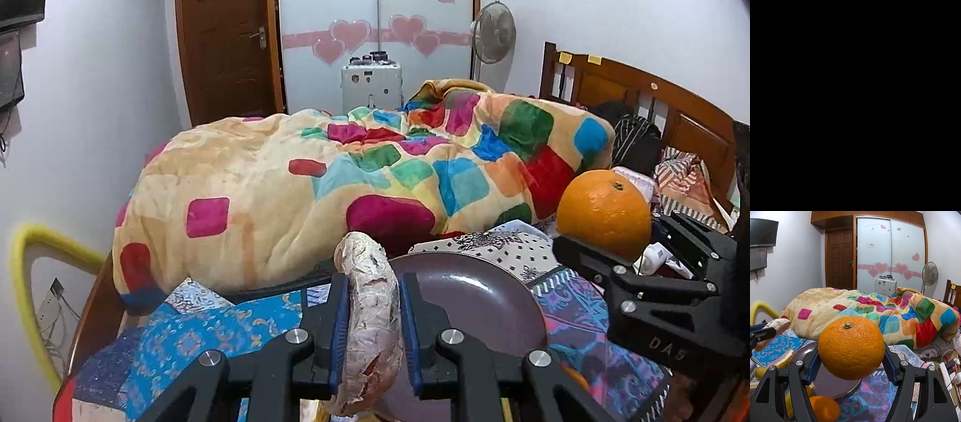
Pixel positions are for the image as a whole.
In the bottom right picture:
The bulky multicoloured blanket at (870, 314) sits fifty-seven centimetres from the camera.
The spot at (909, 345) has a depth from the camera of forty-three centimetres.
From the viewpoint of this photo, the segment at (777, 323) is fourteen centimetres away.
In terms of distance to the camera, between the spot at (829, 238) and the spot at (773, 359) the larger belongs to the spot at (829, 238).
